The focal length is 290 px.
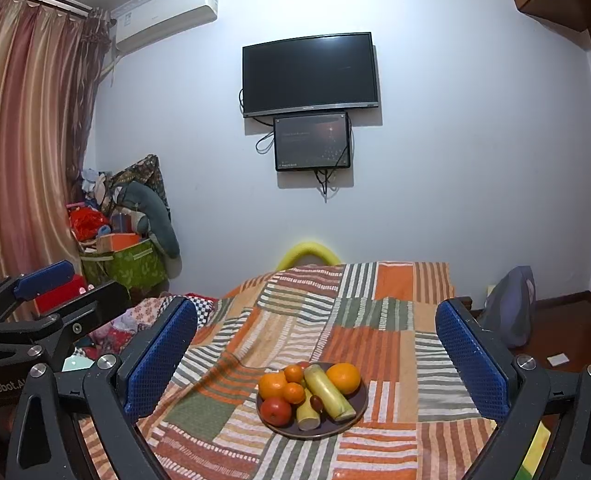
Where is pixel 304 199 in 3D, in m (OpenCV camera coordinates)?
(0.050, -0.221, 1.563)

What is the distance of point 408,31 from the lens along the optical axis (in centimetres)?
119.3

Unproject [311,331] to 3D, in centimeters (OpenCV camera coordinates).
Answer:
(3.6, 22.1, 66.6)

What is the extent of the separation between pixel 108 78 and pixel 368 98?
199.7cm

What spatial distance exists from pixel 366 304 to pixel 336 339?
0.526 feet

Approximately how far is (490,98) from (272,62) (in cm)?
125.3

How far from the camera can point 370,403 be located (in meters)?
0.42

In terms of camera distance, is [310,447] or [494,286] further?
[494,286]

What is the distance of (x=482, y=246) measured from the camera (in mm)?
1408

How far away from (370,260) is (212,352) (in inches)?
44.88

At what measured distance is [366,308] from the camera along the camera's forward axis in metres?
0.72

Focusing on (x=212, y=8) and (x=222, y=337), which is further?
(x=212, y=8)

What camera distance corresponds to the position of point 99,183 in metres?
1.58

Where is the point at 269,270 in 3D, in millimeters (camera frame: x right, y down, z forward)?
(-158, 180, 1708)

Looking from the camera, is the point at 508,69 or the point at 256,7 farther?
the point at 256,7

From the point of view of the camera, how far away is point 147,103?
162.0 cm

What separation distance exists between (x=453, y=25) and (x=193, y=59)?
1619 mm

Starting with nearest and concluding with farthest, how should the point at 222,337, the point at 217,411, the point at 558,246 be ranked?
1. the point at 217,411
2. the point at 222,337
3. the point at 558,246

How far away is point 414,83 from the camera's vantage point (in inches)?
50.19

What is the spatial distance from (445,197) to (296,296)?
1.08 m

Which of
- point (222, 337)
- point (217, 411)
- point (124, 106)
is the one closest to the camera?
point (217, 411)

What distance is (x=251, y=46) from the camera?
133.0 cm

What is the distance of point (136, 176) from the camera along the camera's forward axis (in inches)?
63.29
